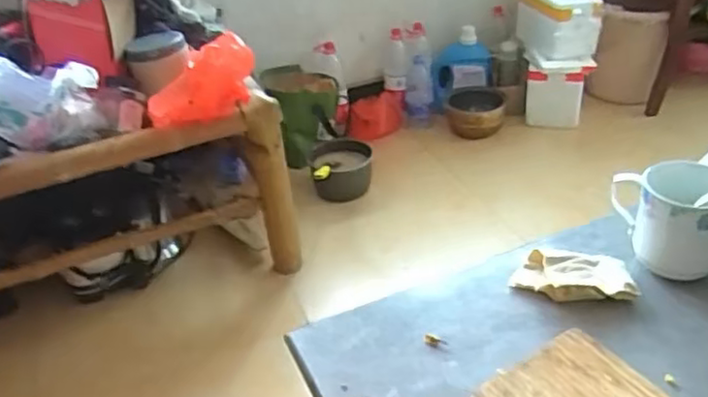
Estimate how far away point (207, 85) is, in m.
1.25
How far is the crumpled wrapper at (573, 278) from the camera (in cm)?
61.4
